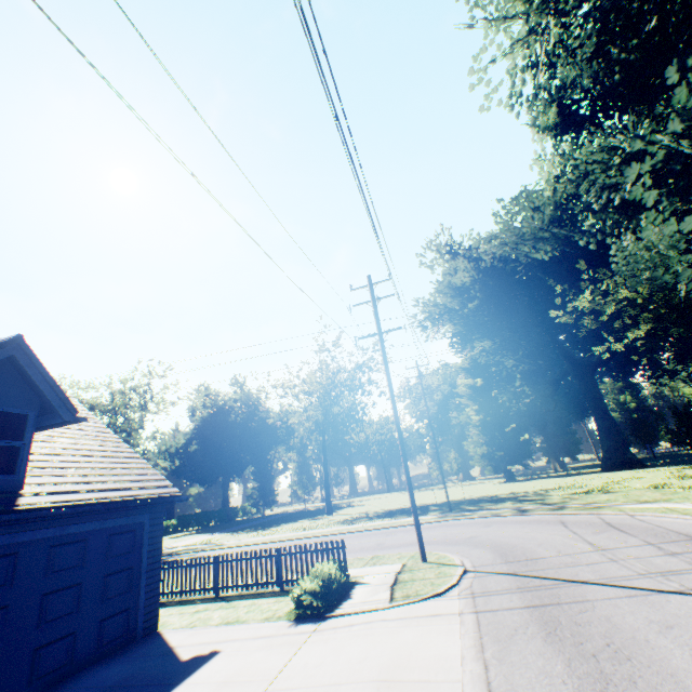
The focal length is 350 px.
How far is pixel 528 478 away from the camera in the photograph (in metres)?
53.1

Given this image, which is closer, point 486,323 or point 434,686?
point 434,686

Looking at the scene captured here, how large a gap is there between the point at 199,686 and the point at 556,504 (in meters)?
21.6

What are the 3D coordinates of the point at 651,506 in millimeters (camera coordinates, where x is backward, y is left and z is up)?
(-15883, -14022, -7371)

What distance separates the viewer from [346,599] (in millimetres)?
9453

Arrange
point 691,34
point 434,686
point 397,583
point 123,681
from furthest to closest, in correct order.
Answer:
point 691,34
point 397,583
point 123,681
point 434,686

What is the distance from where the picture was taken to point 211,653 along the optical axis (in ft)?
24.8

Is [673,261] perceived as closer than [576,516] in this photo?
No

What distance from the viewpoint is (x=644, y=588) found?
744cm

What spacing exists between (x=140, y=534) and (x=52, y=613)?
2505mm

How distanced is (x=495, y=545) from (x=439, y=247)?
39.4m

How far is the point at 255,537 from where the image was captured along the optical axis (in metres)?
27.9

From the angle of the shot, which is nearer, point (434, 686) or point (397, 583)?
point (434, 686)

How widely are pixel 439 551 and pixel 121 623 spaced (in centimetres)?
1036

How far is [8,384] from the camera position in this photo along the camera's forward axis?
25.3 ft

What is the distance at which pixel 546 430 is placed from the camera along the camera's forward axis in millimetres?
68312

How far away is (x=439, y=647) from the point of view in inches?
246

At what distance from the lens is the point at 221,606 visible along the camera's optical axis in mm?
11000

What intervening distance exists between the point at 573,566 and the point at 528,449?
48584 millimetres

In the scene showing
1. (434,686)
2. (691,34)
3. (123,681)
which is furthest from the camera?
(691,34)

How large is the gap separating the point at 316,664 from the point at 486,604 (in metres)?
4.02

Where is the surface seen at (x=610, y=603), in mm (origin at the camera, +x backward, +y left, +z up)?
(-6977, -5331, -5200)

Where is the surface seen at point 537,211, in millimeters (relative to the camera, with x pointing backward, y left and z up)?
(-22547, -12506, 8772)
